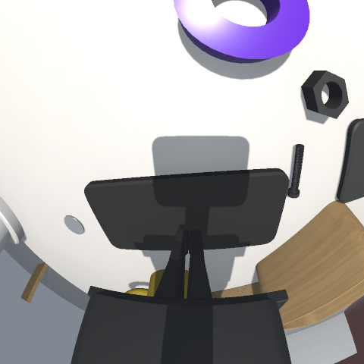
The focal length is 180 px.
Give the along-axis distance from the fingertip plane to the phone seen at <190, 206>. 1.3 cm
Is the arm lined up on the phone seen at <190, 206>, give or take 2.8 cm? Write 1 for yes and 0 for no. 1
